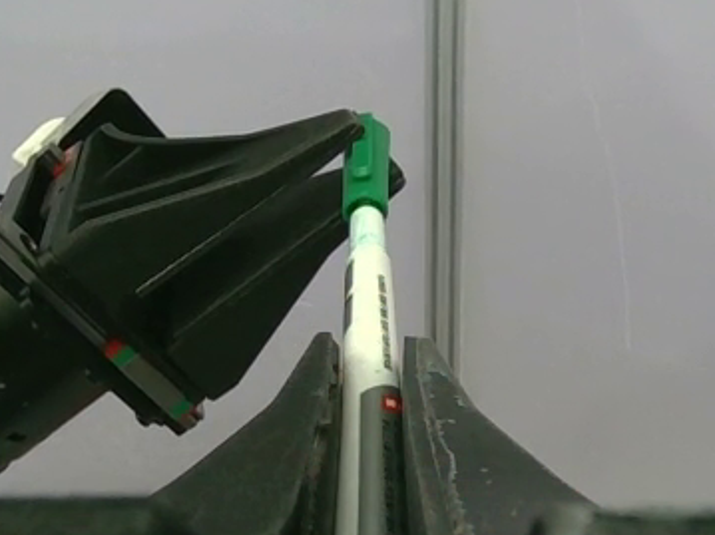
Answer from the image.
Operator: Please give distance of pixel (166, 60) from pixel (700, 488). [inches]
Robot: 24.8 inches
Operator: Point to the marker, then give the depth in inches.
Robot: (371, 343), 5.8 inches
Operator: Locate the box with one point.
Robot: not in this picture
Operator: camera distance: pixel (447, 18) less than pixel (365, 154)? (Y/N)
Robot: N
